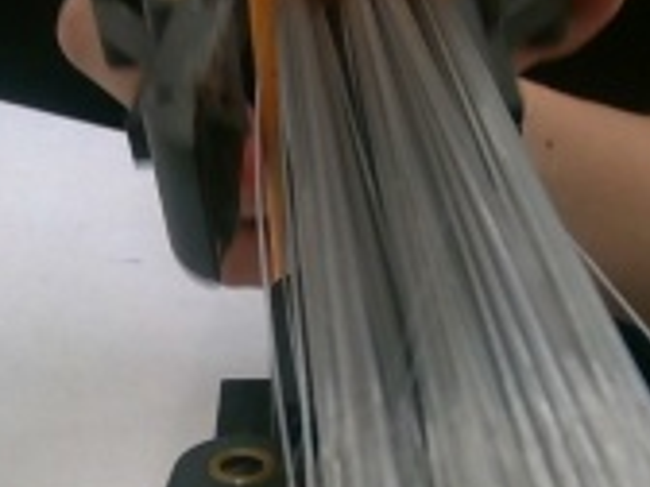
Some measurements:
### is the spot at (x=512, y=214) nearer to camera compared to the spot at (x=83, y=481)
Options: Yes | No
Yes

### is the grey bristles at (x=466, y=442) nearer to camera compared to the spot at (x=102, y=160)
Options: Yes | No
Yes

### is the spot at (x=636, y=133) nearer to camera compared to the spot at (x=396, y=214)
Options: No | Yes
No

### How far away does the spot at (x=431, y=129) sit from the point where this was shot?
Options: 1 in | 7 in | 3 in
3 in

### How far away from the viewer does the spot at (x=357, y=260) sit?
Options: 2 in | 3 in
3 in

